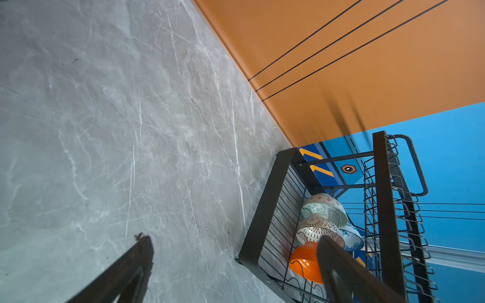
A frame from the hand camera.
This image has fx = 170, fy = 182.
Input: After a 40 cm push forward along its pointing axis, is the end effector still shy of the pale-green patterned bowl at pixel [324, 209]? Reply YES or NO.
Output: NO
Input: The pale-green patterned bowl at pixel [324, 209], relative to the gripper: left side or right side?
Output: Right
Input: Operator check: the dark-patterned white bowl at pixel [314, 230] left or right of TCP?
Output: Right
